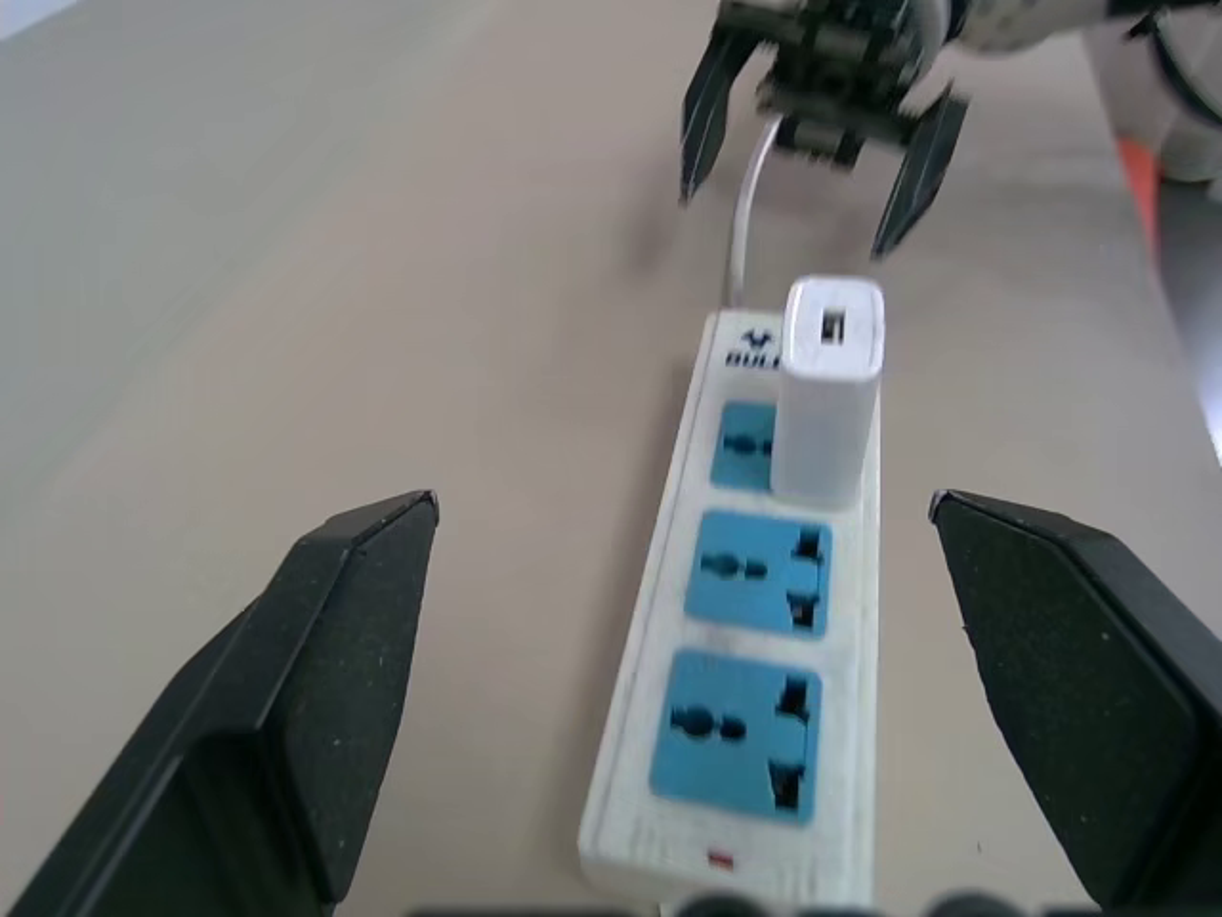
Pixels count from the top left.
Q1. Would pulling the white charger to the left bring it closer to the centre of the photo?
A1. Yes

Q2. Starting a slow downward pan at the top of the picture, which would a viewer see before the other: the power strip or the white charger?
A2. The white charger

